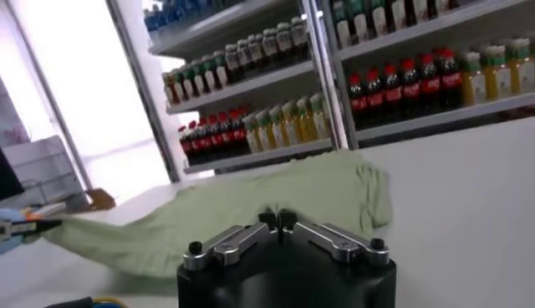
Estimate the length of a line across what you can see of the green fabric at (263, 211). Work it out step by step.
True size ≈ 52.5 cm
Edges: (70, 251), (386, 187)
Size in pixels = √((386 - 70)² + (251 - 187)²) = 322 px
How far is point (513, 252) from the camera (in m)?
0.27
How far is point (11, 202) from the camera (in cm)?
255.7
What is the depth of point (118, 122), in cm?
254.7
